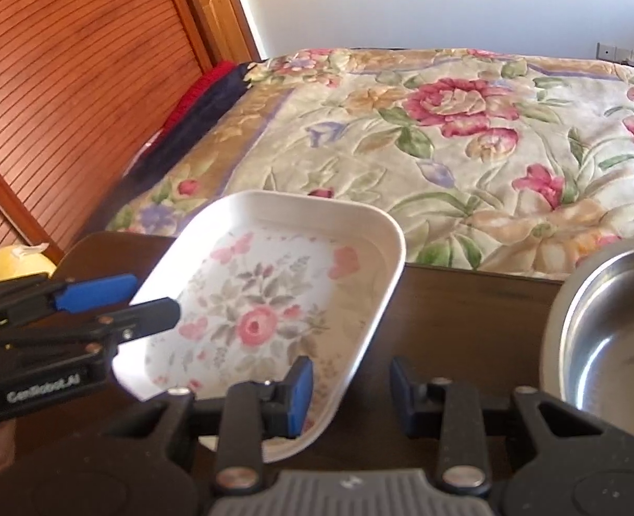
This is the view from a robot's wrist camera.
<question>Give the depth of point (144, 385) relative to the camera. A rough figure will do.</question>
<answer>Approximately 17 cm.</answer>
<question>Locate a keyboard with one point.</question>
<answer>I can't tell, because I don't see any keyboard.</answer>
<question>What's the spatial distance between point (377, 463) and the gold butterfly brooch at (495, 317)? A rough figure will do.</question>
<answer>There isn't a gold butterfly brooch in this view.</answer>
